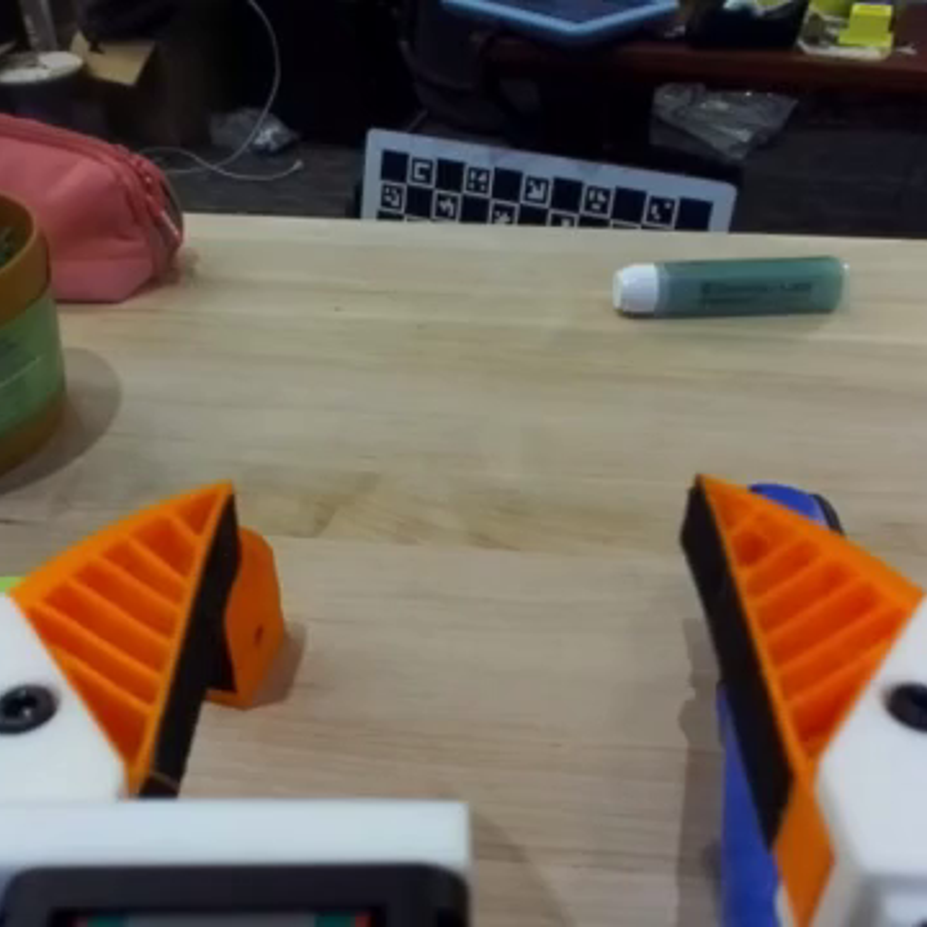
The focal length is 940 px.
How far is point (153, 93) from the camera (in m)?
3.060
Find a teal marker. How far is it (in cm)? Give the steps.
Pixel: (773, 284)
Edge pixels: (614, 287), (843, 287)
Span in the image = 843 - 614 = 229 px
Physical span ≈ 13.5 cm
Depth = focal length * physical span / span in the image = 940 * 13.5 / 229 = 55.4 cm
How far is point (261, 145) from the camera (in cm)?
312.3
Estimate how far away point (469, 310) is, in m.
0.561
